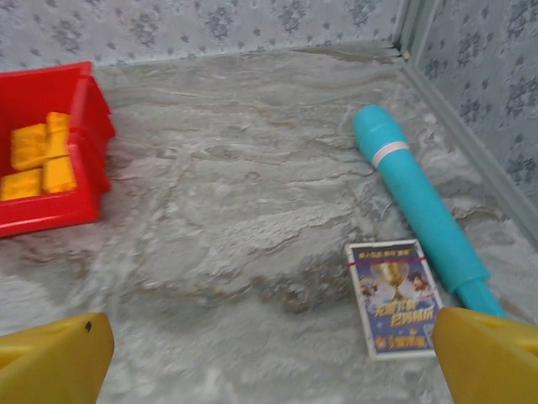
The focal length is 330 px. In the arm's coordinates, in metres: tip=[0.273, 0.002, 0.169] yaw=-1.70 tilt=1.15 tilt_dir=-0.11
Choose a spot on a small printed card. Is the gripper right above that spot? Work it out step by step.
Small printed card: at (395, 296)
Going straight down, the gripper lands: below the picture
Offset right in the picture: about 0.085 m
Offset up in the picture: about 0.069 m
Picture right, in the arm's axes = (cos(yaw), sin(yaw)) = (cos(-1.70), sin(-1.70)) = (-0.129, -0.992)
Picture up, in the arm's axes = (-sin(yaw), cos(yaw)) = (0.992, -0.129)
Move = offset right * picture right + offset up * picture up = 0.085 * (-0.129, -0.992) + 0.069 * (0.992, -0.129) = (0.057, -0.093) m
New position = tip + move = (0.273, 0.002) + (0.057, -0.093) = (0.330, -0.091) m
Length of the move = sqrt(0.057^2 + (-0.093)^2) = 0.109 m
Lined up (within 0.02 m)? 0.109 >= 0.02, so no
